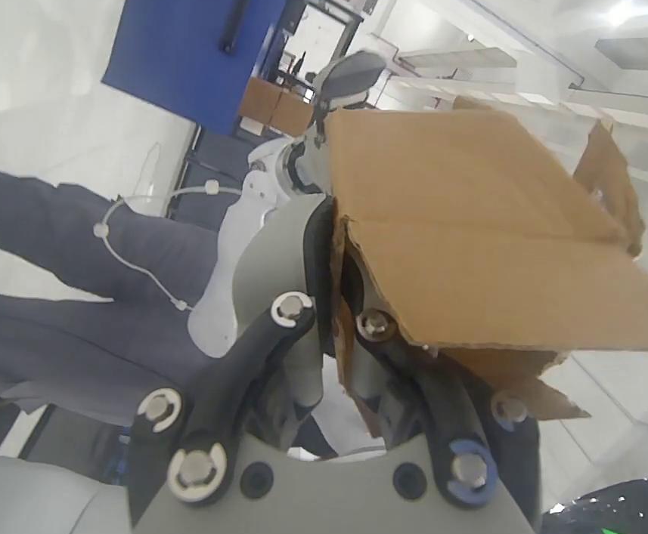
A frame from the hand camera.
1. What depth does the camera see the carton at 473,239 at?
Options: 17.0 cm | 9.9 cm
9.9 cm
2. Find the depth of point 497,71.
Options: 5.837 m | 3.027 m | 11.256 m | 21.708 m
5.837 m
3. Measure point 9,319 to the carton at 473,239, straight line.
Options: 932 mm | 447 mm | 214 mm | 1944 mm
932 mm
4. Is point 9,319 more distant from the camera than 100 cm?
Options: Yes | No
No
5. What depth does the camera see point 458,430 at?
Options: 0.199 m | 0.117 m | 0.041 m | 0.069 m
0.069 m
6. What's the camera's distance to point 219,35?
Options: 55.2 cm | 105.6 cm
55.2 cm
